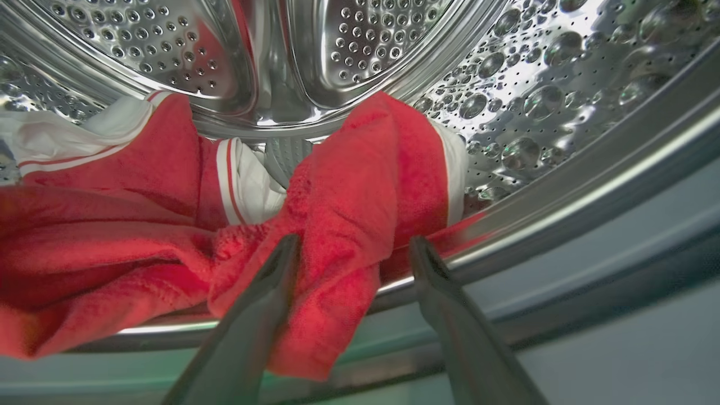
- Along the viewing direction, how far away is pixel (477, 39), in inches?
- 9.6 inches.
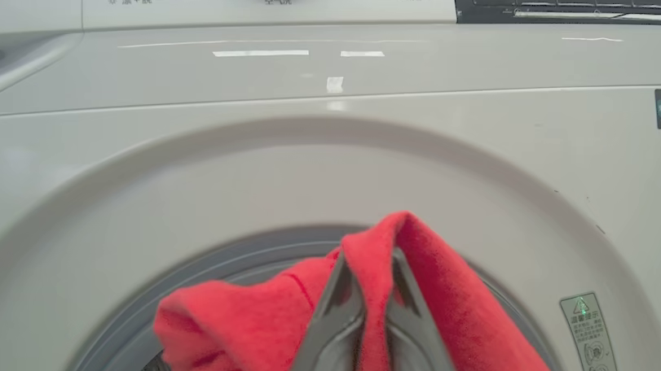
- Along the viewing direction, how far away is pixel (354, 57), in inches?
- 7.9 inches.
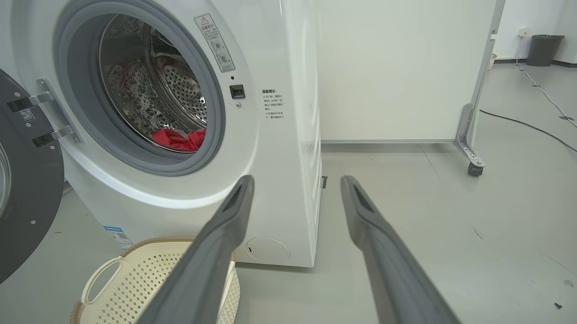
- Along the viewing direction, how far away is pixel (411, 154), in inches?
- 39.6 inches.
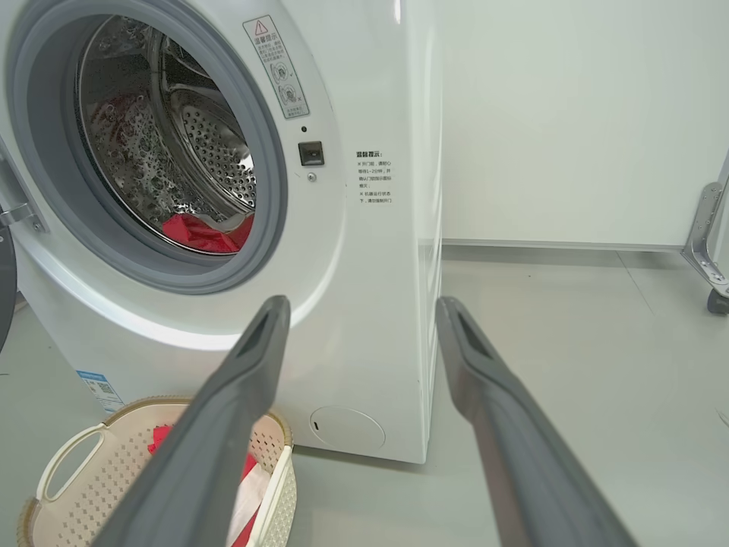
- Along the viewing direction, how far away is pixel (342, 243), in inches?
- 14.3 inches.
